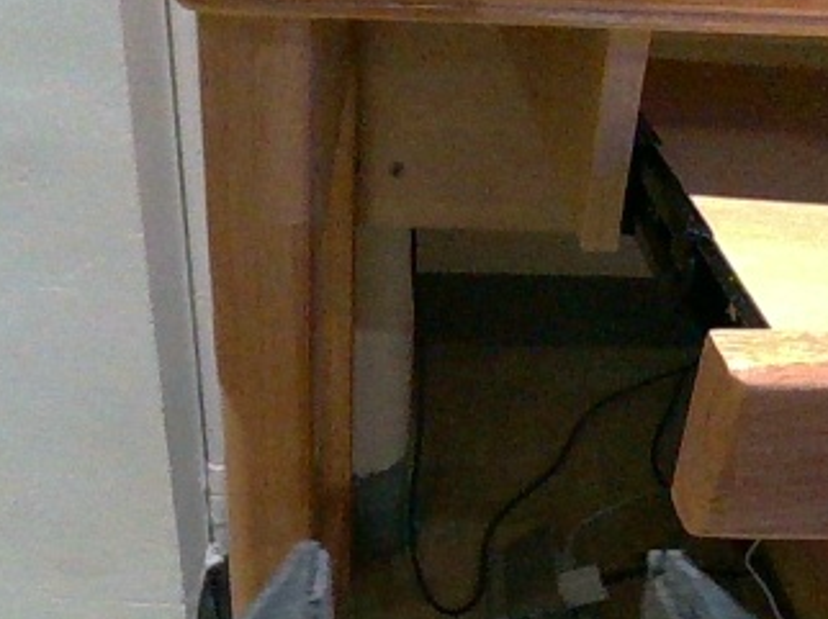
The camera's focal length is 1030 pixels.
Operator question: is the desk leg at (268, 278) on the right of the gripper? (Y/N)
N.
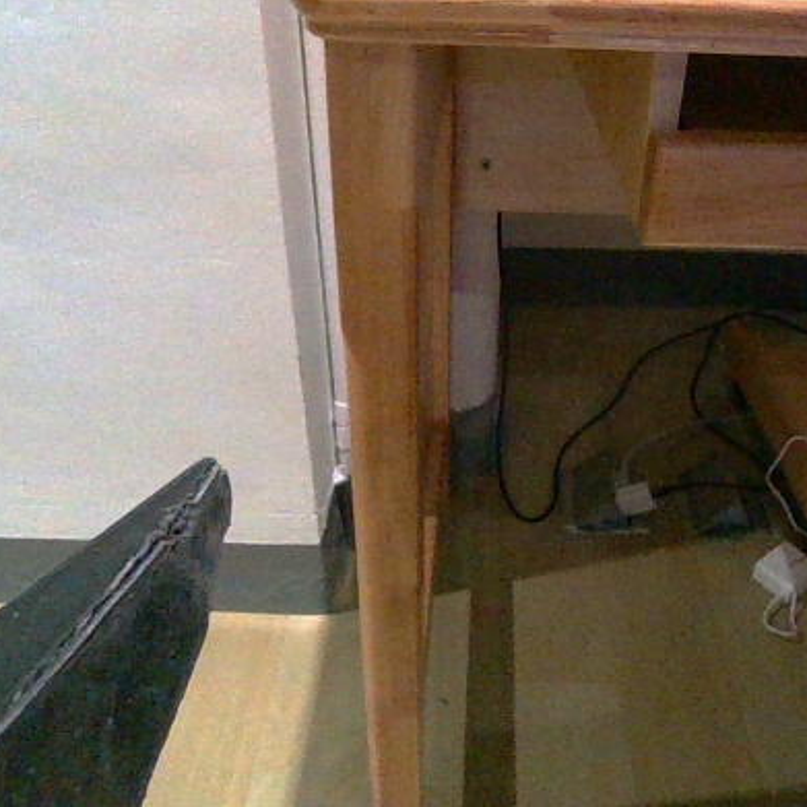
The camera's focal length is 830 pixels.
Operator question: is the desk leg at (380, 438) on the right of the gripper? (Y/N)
N.
